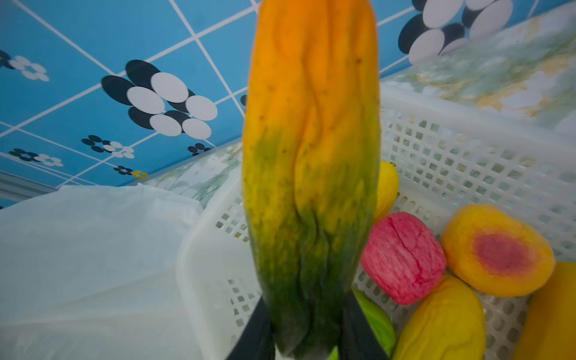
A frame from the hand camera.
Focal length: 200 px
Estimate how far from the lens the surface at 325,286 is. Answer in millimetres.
64 millimetres
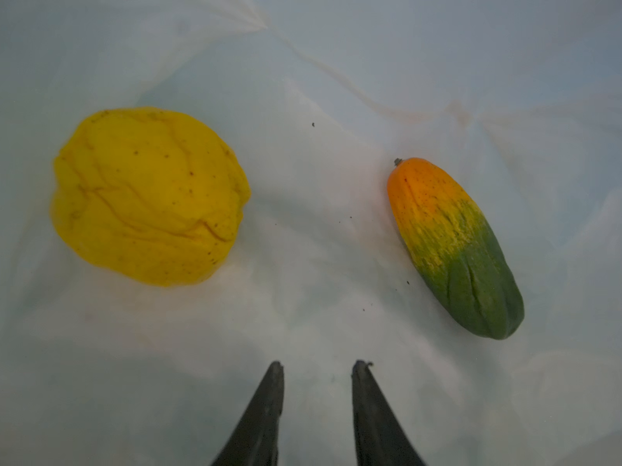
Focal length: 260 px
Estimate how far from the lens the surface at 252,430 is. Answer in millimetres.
63 millimetres
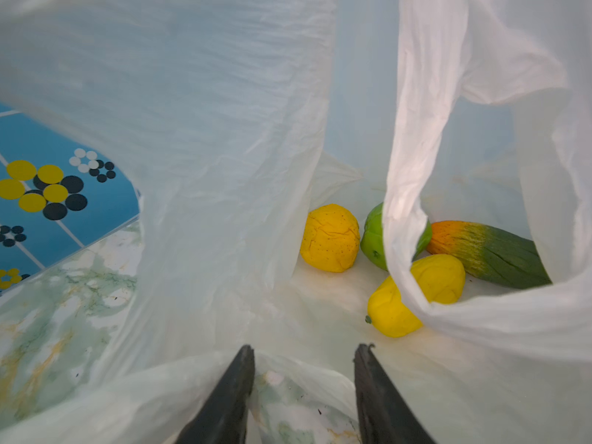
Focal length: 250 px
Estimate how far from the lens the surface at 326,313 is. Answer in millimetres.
262 millimetres
